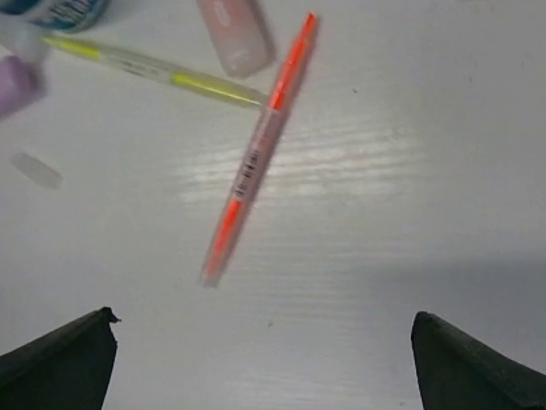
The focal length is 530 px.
(1) how far forward along the approach axis is the orange pen relative to the finger tips
(1) 0.086 m
(2) 0.124 m
(3) 0.180 m
Solution: (2)
(2) Give me the side offset to the orange pen, measured from the fingertips. Answer in meters.
Solution: left by 0.007 m
